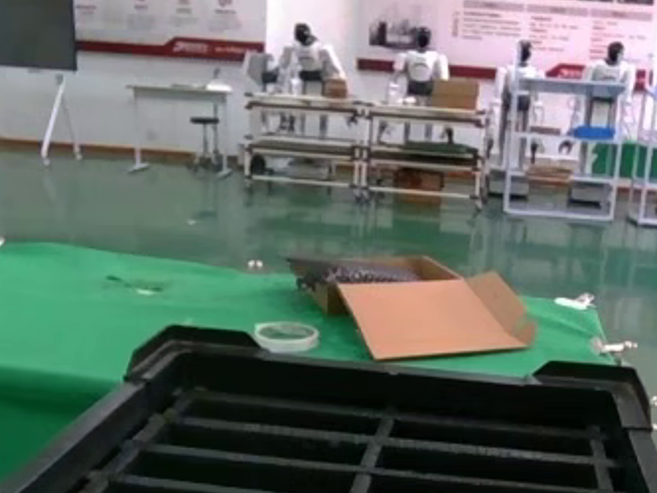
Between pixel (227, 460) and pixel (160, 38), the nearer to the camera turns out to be pixel (227, 460).
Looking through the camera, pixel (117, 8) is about 7.58m away.
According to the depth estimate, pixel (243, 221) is 5.62m from the camera.
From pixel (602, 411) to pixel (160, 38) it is 7.56m.
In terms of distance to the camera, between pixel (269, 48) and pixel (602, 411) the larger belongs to pixel (269, 48).
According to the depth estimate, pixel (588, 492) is 0.41m from the camera.
